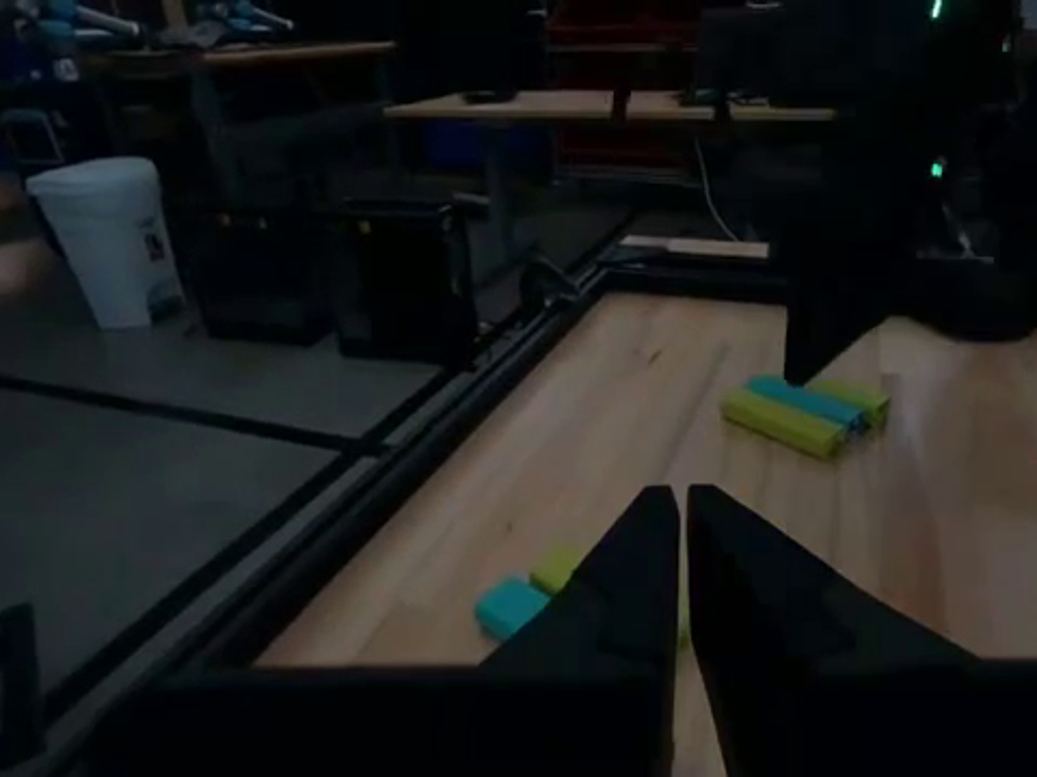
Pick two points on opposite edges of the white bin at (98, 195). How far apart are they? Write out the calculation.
Actual span ≈ 64.5 cm
Edge pixels: (89, 163), (122, 326)
Span in the image = sqrt((122 - 89)^2 + (326 - 163)^2) = 166 px
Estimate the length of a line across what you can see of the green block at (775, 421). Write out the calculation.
Actual span ≈ 7.9 cm
Edge pixels: (722, 401), (839, 445)
Span in the image = sqrt((839 - 722)^2 + (445 - 401)^2) = 125 px
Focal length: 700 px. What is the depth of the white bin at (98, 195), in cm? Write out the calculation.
Distance from the camera = focal length * actual span / span in the image = 700 * 64.5 / 166 = 272.0 cm
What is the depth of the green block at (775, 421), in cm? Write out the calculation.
Distance from the camera = focal length * actual span / span in the image = 700 * 7.9 / 125 = 44.2 cm
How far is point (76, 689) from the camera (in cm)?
129.0
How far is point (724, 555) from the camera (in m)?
0.079
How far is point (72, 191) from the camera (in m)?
2.608
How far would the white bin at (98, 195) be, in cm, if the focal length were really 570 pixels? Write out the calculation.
Distance from the camera = focal length * actual span / span in the image = 570 * 64.5 / 166 = 221.5 cm
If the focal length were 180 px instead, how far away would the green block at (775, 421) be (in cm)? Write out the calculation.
Distance from the camera = focal length * actual span / span in the image = 180 * 7.9 / 125 = 11.4 cm
